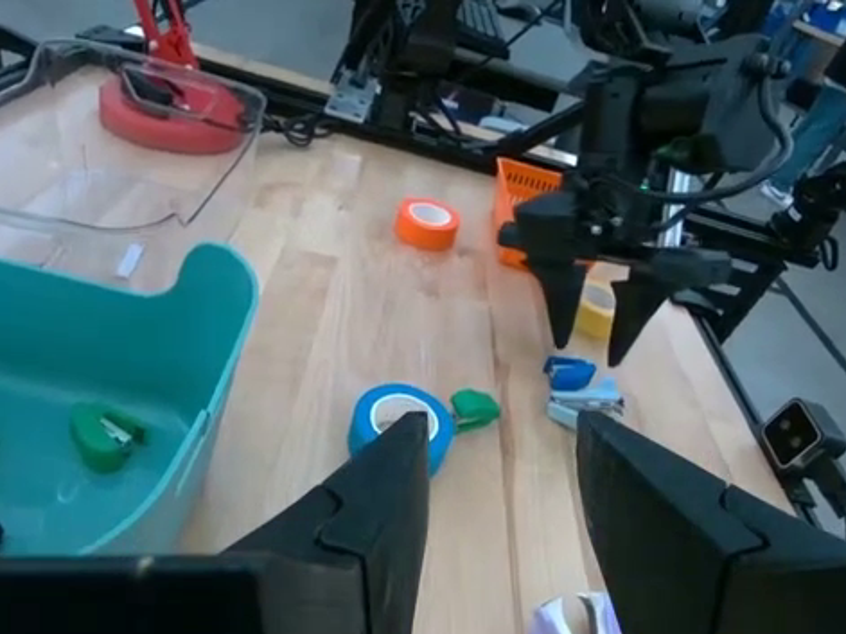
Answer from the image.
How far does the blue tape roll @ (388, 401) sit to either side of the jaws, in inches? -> Left 1.8 inches
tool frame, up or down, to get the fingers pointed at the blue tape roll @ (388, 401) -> Down
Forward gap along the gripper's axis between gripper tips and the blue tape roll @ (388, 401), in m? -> 0.230 metres
